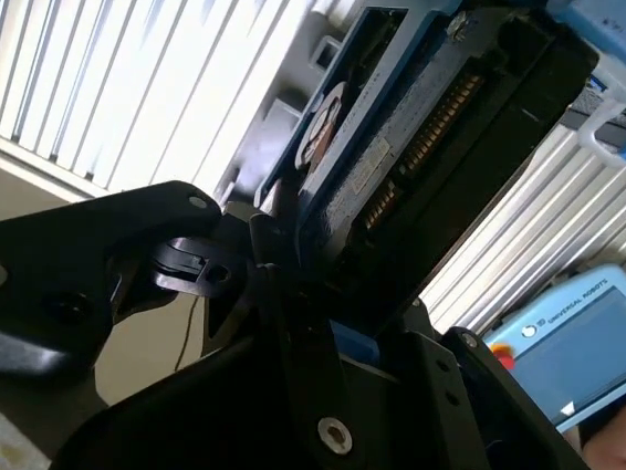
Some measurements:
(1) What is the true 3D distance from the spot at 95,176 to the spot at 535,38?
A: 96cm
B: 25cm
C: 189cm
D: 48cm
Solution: D
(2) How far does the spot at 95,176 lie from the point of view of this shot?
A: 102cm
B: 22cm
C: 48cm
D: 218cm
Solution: C
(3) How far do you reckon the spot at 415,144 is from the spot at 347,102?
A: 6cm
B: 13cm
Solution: A
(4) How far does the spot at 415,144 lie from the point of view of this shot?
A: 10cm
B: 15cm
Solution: A
